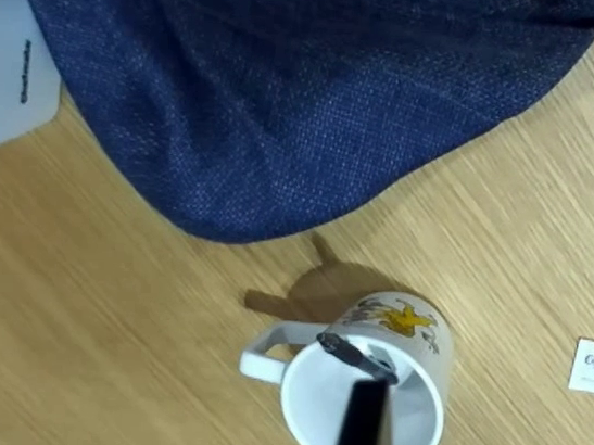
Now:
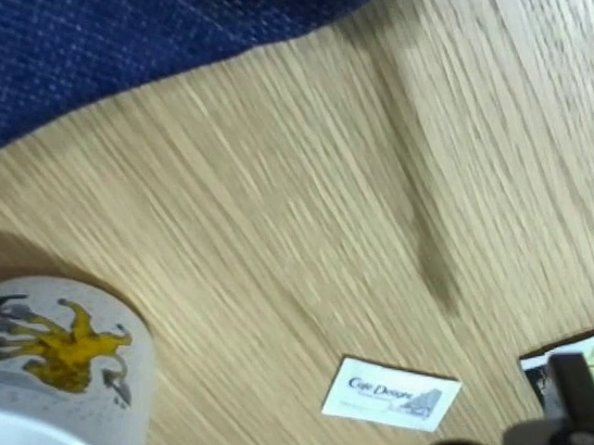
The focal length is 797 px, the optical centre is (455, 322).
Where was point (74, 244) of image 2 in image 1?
[403, 270]
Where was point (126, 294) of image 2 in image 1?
[434, 302]
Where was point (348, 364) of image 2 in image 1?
[582, 344]
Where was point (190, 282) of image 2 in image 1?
[472, 289]
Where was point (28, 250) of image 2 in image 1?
[378, 277]
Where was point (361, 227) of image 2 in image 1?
[577, 236]
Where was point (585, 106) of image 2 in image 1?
out of view
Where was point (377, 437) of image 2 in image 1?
out of view
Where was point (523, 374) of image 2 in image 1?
out of view
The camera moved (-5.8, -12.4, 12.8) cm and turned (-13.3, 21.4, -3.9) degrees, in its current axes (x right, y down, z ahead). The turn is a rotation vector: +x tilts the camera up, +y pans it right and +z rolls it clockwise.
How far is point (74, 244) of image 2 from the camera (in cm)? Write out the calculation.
In image 1: (403, 270)
Lens distortion: small
Corrected for the turn = (403, 270) rotated by (13.3, -21.4, 3.9) degrees = (81, 44)
Shift in y = 44 − 244 = -200 px
Pixels from centre = 44 − 322 = -278 px
Depth = (focal length × move down − pixels from centre × move ahead) ÷ shift = (797 × (-12.4) − (-278) × 12.8) ÷ (-200) = (-9882.8 − (-3558.4)) ÷ (-200) = -6324.4 ÷ (-200) = 31.6 cm
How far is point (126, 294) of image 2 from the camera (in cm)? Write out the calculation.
In image 1: (434, 302)
Lens distortion: small
Corrected for the turn = (434, 302) rotated by (13.3, -21.4, 3.9) degrees = (119, 87)
Shift in y = 87 − 294 = -207 px
Pixels from centre = 87 − 322 = -235 px
Depth = (focal length × move down − pixels from centre × move ahead) ÷ shift = (797 × (-12.4) − (-235) × 12.8) ÷ (-207) = (-9882.8 − (-3008)) ÷ (-207) = -6874.8 ÷ (-207) = 33.2 cm
